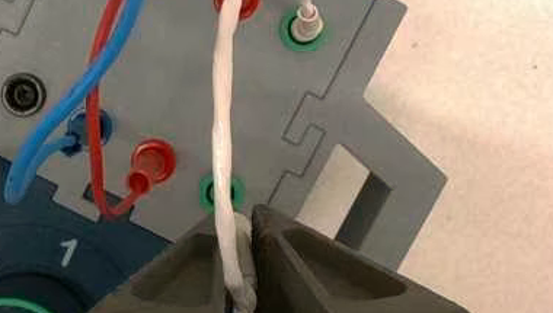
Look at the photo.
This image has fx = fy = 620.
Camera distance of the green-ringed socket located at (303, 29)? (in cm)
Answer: 18.4 cm
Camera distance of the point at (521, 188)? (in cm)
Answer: 29.5 cm
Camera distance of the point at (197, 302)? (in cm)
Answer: 8.8 cm
